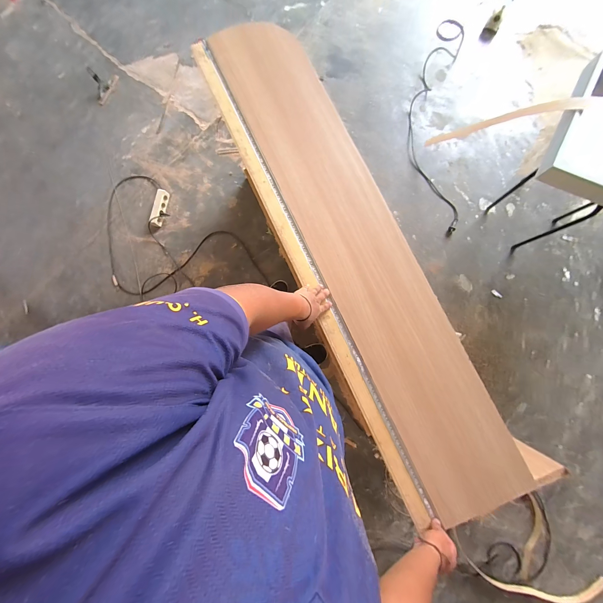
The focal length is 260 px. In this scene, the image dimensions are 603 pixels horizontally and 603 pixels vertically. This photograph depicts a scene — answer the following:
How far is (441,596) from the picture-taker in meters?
1.150

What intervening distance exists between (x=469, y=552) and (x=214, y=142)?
250.9 centimetres

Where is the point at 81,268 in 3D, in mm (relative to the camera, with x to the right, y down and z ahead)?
(-1277, -192, 1490)

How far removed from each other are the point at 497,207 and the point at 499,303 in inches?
19.33

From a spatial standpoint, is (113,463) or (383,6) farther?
(383,6)

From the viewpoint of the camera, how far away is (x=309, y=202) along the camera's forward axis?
73.0 cm

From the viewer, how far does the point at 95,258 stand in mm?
1504

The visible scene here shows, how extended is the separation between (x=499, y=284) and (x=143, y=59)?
2.575 metres

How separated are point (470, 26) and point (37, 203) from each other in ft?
9.226

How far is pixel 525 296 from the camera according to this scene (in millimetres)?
1263

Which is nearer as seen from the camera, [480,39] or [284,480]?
[284,480]

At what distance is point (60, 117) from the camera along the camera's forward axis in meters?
1.667

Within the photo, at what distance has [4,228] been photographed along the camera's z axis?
154.9 cm

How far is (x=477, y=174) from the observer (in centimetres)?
138.1

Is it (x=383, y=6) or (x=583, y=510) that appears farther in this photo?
(x=383, y=6)

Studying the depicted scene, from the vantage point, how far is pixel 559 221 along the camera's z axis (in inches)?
49.55

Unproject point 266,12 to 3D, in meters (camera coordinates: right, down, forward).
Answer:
(-0.234, -1.948, 1.729)

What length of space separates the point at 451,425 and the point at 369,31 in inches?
85.21

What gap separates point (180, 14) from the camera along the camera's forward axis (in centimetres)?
172.9

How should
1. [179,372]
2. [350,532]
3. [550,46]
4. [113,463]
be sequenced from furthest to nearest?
[550,46], [350,532], [179,372], [113,463]

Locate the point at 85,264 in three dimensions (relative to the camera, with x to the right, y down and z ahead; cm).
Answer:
(-125.7, -21.3, 149.6)

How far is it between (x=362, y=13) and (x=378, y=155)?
857mm

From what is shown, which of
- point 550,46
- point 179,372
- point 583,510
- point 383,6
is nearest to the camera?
point 179,372
